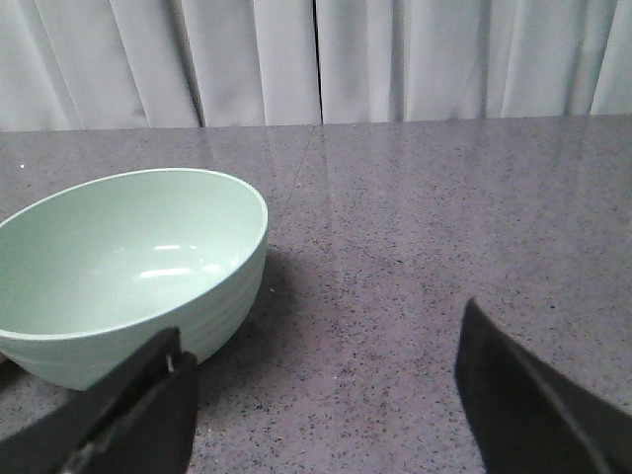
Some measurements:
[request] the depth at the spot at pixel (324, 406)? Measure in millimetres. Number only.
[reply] 313
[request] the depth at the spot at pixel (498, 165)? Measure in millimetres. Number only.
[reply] 585
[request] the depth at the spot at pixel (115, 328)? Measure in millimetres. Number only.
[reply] 248
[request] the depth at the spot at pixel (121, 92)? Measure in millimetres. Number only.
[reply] 766
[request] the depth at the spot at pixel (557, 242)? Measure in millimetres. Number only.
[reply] 443
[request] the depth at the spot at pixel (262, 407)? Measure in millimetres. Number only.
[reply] 316
